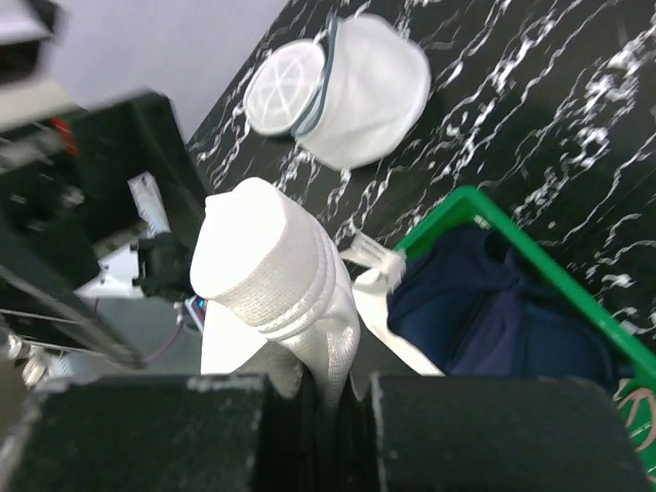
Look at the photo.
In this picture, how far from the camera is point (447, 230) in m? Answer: ~0.433 m.
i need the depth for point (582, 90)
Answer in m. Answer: ~0.427 m.
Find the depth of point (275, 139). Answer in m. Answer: ~0.640 m.
